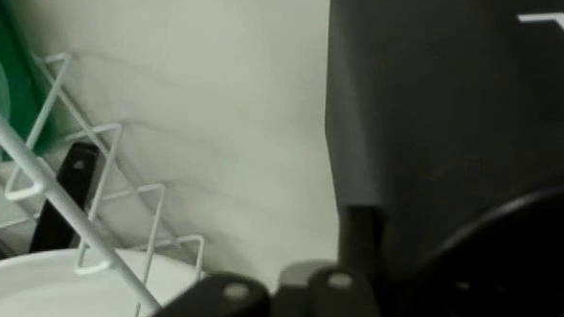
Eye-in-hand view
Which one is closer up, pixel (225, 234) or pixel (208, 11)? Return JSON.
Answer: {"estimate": "pixel (208, 11)"}
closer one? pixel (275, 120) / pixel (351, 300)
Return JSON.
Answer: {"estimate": "pixel (351, 300)"}
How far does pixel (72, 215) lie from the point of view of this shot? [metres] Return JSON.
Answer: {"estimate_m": 0.25}
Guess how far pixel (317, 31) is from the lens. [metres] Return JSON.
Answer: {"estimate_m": 0.31}
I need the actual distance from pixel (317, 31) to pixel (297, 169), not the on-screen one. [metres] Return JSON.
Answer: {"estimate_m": 0.08}
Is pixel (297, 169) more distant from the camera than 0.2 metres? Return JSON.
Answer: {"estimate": true}
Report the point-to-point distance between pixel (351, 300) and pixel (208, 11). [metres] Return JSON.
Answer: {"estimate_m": 0.21}
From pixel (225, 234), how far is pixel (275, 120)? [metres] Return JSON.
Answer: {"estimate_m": 0.09}
